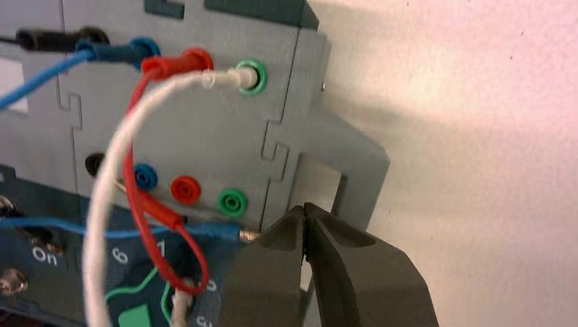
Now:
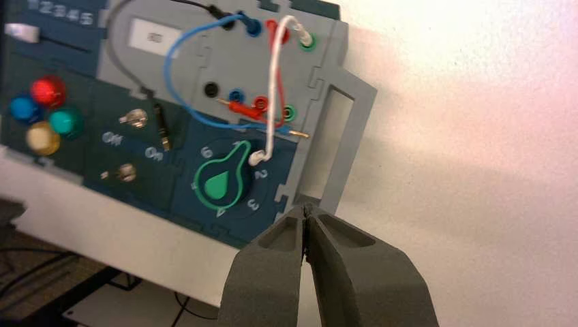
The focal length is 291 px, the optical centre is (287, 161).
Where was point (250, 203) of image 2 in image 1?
[199, 321]
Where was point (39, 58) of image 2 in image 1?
out of view
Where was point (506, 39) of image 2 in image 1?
out of view
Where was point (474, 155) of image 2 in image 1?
[530, 196]
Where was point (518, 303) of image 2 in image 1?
out of view
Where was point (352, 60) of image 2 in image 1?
[340, 61]
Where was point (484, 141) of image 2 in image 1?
[549, 176]
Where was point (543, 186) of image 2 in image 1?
out of view
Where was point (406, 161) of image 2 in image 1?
[428, 207]
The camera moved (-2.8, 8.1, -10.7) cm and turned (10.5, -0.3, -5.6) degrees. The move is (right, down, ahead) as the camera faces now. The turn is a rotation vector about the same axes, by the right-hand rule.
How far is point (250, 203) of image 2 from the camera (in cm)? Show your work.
Match in image 1: (199, 321)
Lens distortion: small
Corrected for the turn = (199, 321) rotated by (-10.5, 0.3, 5.6) degrees = (170, 388)
Parallax in y = 388 - 203 = 185 px
Pixels from centre = 388 - 161 = 227 px
Depth = (focal length · move down - pixels from centre · move ahead) / parallax = (291 · 8.1 - 227 · (-10.7)) / 185 = (2357.1 - (-2428.9)) / 185 = 4786 / 185 = 25.9 cm
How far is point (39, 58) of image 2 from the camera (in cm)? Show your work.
Match in image 1: out of view, so can't triangulate
Estimated depth ≈ 27.9 cm
